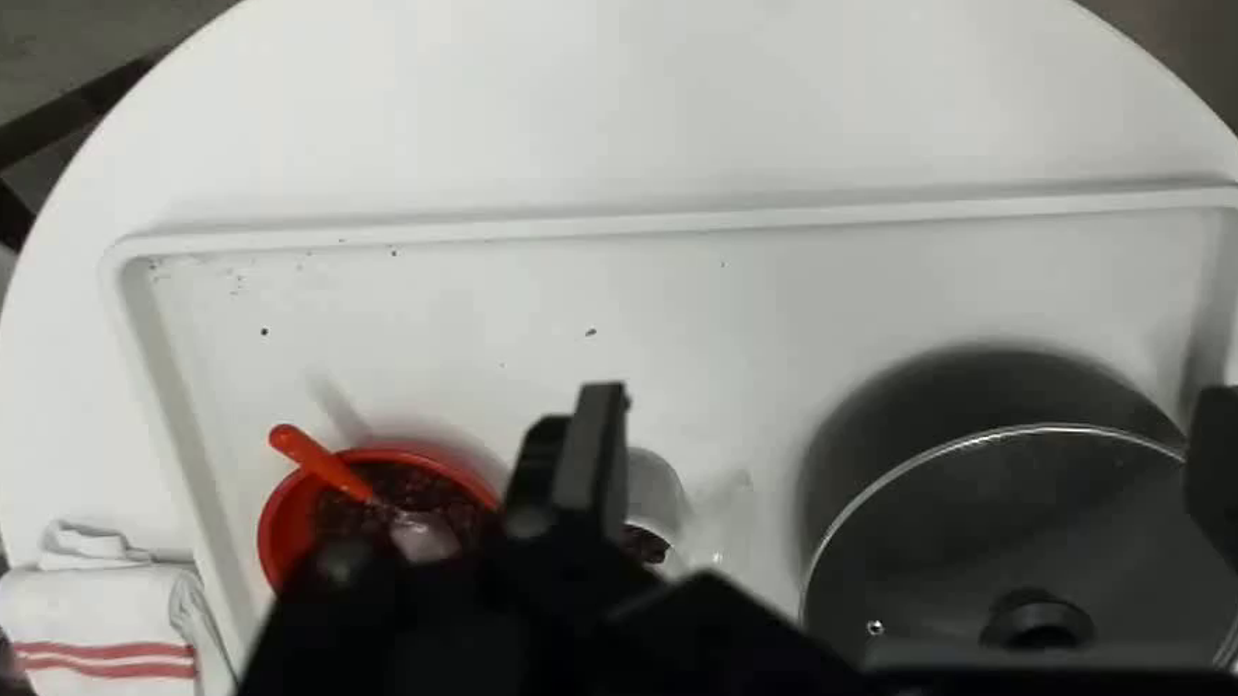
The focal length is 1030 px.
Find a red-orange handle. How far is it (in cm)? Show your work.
Location: (289, 439)
Edges: (273, 429), (376, 501)
Span in the image = √((376 - 273)² + (501 - 429)²) = 126 px
Physical span ≈ 7.5 cm
Depth = focal length · physical span / span in the image = 1030 · 7.5 / 126 = 61.3 cm
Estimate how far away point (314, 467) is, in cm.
60.0
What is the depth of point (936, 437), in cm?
58.2
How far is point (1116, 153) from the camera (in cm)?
56.5
